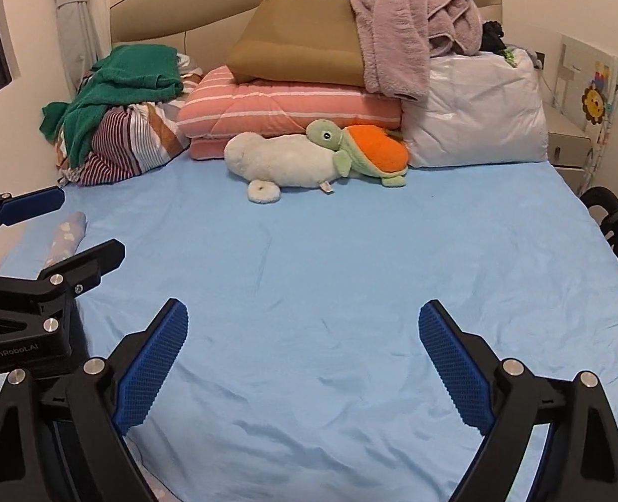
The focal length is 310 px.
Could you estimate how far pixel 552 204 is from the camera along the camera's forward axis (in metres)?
0.599

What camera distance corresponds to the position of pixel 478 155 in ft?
2.262

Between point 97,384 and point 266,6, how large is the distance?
101.2 centimetres

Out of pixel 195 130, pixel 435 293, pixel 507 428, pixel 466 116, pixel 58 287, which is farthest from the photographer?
pixel 195 130

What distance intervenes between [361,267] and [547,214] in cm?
49.3

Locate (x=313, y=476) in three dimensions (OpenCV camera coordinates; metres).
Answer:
(0.007, 0.285, 0.311)

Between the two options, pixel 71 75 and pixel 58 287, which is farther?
pixel 71 75

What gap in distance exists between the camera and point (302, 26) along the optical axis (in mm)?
668

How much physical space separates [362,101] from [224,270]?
1.680 feet

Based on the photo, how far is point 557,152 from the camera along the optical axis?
3.109ft

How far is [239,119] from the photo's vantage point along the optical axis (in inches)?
28.60

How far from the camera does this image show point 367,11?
619 millimetres

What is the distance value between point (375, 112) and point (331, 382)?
0.611 metres

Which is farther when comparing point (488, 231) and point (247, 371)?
point (488, 231)

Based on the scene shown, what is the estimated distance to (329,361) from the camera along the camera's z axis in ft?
1.403

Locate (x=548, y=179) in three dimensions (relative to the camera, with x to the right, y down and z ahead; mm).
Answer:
(686, -183, 665)

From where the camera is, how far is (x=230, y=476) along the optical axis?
1.037 feet

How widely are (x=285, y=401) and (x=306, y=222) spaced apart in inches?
14.24

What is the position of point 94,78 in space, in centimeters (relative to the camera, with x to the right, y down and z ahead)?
(-74.7, -57.4, 74.9)

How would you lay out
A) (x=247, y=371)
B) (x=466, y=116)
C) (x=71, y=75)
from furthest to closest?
(x=71, y=75) → (x=466, y=116) → (x=247, y=371)

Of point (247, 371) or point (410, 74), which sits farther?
point (410, 74)

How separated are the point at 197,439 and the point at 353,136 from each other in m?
0.673

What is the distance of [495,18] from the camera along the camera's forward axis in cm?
79.9
